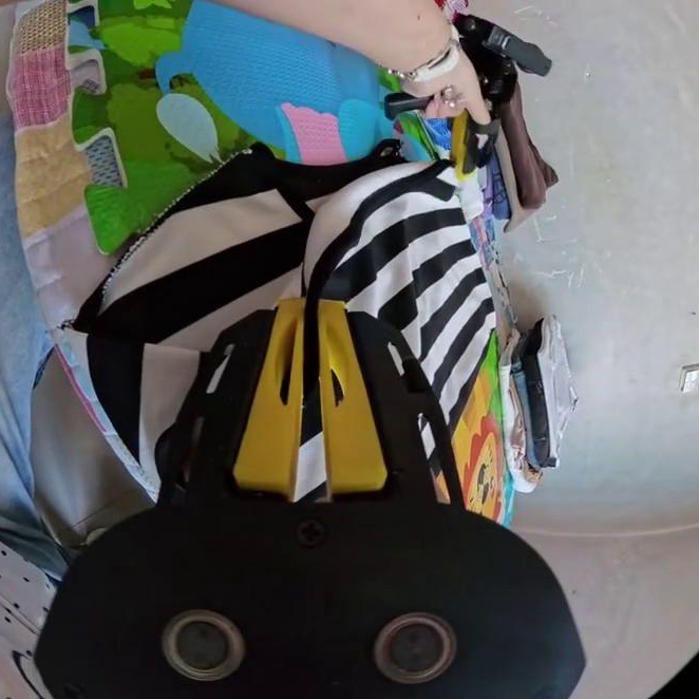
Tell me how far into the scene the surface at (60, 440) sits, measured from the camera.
514 mm
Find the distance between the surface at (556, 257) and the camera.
846 mm
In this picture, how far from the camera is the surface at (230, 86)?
187 mm
